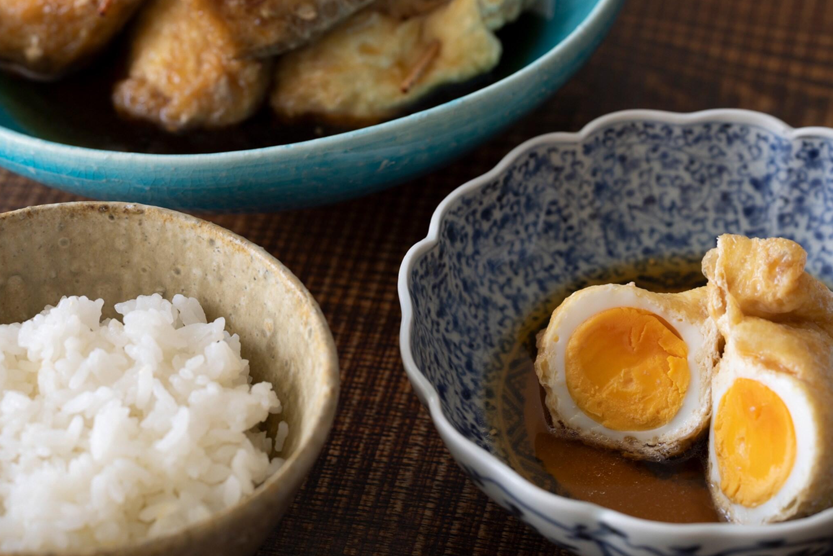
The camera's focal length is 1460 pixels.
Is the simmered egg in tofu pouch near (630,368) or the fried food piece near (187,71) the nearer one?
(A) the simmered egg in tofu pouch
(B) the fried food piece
(A)
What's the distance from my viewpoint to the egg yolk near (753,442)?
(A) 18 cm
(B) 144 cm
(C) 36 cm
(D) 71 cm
(C)
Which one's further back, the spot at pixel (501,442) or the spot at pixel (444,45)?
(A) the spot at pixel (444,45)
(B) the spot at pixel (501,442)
(A)
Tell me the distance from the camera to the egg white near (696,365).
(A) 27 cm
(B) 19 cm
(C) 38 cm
(C)
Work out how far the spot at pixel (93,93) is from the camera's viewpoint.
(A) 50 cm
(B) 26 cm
(A)
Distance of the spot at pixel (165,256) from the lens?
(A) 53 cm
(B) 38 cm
(B)
